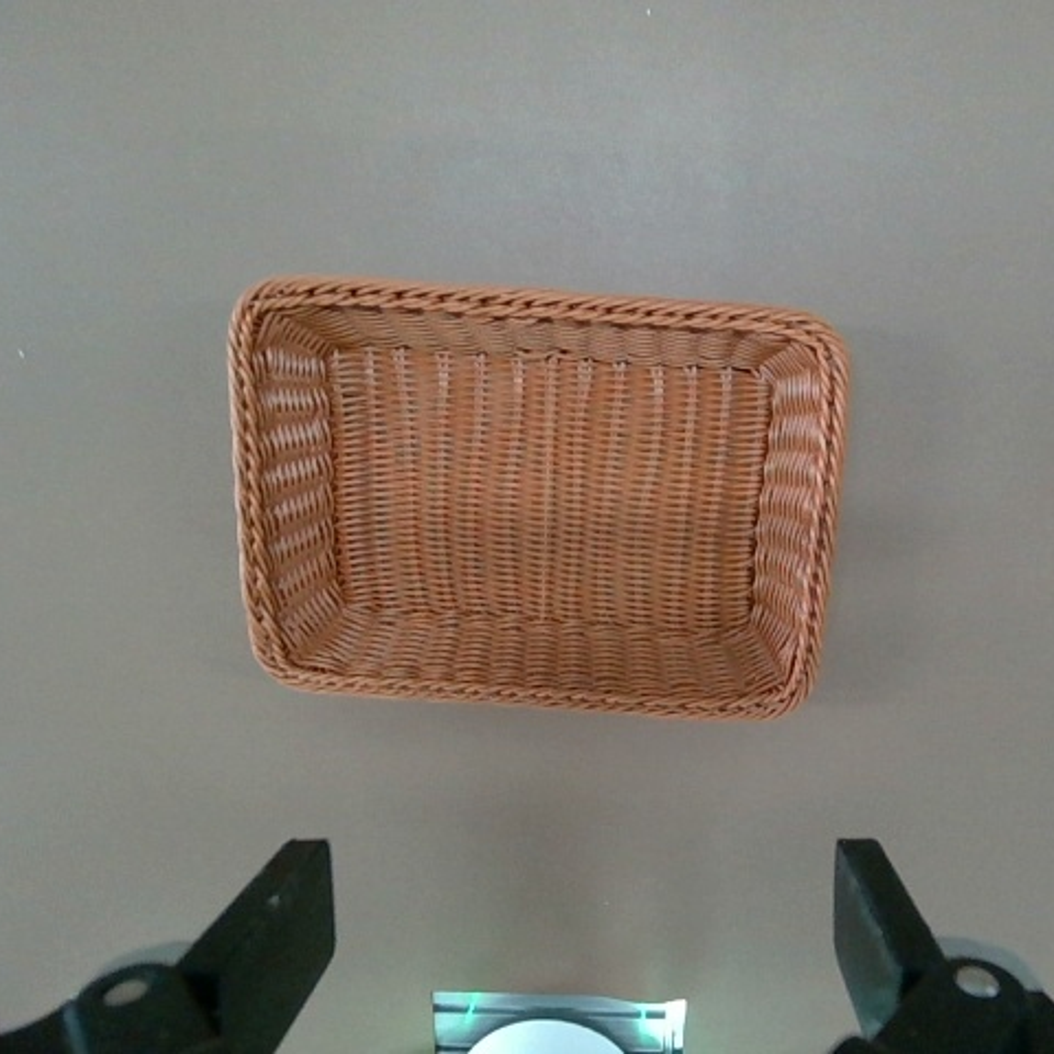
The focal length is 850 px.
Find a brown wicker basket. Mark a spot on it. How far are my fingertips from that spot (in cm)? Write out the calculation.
Where the fingertips would meet: at (585, 858), depth ≈ 16.4 cm
Brown wicker basket: at (517, 495), depth ≈ 55.1 cm
Forward = object depth - fingertip depth = 55.1 - 16.4 = 38.7 cm
Right of the fingertips ≈ -6.9 cm
Down from the fingertips ≈ -8.9 cm
Straight-line distance = √(forward² + right² + down²) = √(38.7² + (-6.9)² + (-8.9)²) = 40.3 cm
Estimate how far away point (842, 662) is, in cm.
58.0
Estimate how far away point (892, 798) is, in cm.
60.5
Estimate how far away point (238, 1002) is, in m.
0.116
